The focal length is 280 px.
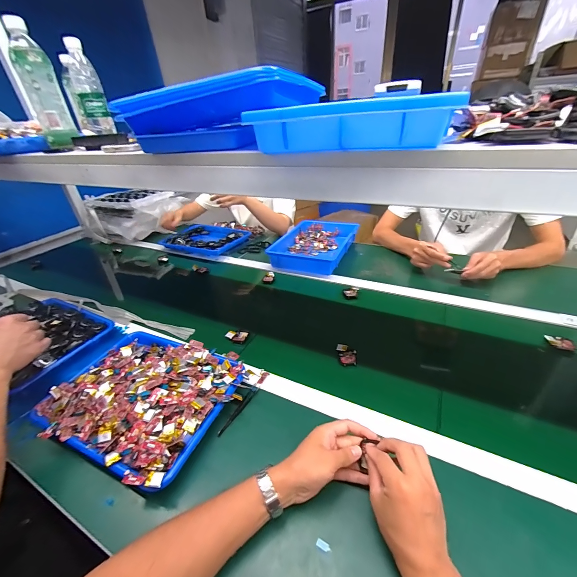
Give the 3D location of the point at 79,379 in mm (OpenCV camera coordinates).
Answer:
(-399, 175, 535)

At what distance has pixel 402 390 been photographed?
0.534m

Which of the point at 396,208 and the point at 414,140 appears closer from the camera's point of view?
the point at 414,140

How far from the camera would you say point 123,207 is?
3.957ft

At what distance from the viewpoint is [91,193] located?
1249mm

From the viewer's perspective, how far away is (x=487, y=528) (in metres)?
0.343

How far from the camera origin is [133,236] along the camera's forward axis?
1205 mm

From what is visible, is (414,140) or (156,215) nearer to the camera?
(414,140)

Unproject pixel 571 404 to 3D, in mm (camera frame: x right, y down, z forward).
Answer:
(659, 272, 655)

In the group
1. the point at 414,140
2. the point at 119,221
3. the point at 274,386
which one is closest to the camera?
the point at 414,140

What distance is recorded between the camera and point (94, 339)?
0.675m

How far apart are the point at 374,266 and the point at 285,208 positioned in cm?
48.5

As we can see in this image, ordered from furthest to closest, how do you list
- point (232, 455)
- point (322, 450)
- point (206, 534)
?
point (232, 455)
point (322, 450)
point (206, 534)

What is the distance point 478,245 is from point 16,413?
132.5cm

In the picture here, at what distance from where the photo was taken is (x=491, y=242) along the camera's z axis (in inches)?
39.04

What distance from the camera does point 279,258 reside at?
93.8 cm

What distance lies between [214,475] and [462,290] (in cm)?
76.9

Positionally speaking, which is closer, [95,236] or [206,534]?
[206,534]

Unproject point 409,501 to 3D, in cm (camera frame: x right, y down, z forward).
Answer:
(13.1, 23.0, 30.1)

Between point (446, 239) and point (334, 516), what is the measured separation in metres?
0.965

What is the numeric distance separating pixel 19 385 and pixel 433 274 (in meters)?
1.147

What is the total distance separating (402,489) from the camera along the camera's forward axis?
305 mm

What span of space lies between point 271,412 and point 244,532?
0.188 m
